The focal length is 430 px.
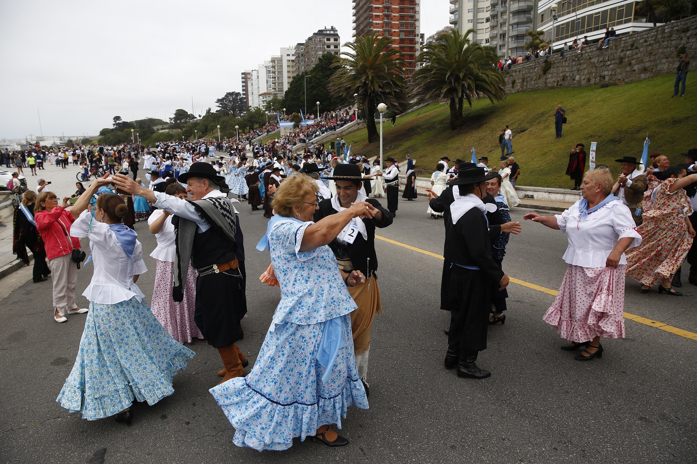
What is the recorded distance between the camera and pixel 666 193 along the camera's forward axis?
6090 millimetres

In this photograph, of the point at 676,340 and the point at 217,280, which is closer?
the point at 217,280

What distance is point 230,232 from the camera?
3.61 meters

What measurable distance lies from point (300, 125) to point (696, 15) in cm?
6014

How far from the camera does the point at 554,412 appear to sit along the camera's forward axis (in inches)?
131

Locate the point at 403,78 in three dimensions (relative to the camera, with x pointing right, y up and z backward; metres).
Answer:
(4.67, 13.02, -36.72)

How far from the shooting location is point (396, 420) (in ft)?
10.9

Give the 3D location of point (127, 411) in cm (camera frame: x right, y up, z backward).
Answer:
(-173, -141, -338)

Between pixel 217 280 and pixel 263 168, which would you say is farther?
pixel 263 168

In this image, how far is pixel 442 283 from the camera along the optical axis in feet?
15.3

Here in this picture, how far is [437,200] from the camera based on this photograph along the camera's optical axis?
485cm

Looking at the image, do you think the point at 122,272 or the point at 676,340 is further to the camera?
the point at 676,340

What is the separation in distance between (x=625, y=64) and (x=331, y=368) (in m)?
31.8

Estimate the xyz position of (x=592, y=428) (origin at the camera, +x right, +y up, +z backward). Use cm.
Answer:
(176, -142, -313)

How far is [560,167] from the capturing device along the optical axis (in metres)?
19.1

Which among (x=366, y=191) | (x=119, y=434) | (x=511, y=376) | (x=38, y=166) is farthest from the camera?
(x=38, y=166)

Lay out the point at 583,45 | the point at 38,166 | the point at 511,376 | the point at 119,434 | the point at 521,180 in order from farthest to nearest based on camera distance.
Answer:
the point at 38,166 > the point at 583,45 > the point at 521,180 > the point at 511,376 > the point at 119,434

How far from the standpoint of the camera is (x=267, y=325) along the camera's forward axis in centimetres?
536

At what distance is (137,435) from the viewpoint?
3.24 m

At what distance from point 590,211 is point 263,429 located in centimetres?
349

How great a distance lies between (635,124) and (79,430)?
23659 mm

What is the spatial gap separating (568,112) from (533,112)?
2836 mm

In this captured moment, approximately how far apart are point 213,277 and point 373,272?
1.31m
